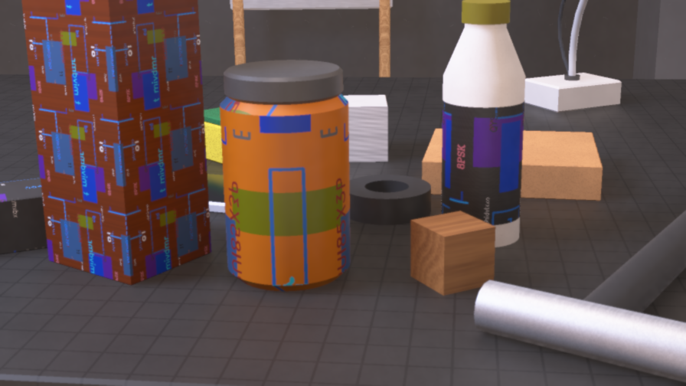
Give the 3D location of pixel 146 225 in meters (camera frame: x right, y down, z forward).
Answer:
(-0.116, 0.019, 0.572)

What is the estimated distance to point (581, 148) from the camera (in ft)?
2.510

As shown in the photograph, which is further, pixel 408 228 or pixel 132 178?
pixel 408 228

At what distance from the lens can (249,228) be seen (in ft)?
1.796

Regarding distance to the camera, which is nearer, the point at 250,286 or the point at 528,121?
the point at 250,286

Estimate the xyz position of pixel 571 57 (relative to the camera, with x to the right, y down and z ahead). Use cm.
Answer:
(24.7, -14.6, 104.9)

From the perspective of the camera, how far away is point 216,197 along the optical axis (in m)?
0.715

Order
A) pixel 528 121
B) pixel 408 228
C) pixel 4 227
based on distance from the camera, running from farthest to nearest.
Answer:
pixel 528 121, pixel 408 228, pixel 4 227

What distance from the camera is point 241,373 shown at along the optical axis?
18.12 inches

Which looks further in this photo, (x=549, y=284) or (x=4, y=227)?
(x=4, y=227)

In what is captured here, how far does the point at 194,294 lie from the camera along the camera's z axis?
556 millimetres

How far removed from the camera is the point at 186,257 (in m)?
0.604

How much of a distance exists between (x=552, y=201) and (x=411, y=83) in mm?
524

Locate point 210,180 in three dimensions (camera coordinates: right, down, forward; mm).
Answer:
(-104, -10, 760)

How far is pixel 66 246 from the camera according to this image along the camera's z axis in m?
0.597

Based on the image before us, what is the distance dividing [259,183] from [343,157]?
5.2 cm

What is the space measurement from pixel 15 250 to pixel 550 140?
42.4 cm

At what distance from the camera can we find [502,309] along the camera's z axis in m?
0.481

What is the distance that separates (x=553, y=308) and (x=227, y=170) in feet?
0.656

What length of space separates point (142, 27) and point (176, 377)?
7.99 inches

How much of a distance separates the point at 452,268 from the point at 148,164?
186 millimetres

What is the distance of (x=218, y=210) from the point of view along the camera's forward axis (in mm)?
702

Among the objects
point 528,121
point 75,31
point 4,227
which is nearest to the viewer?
point 75,31
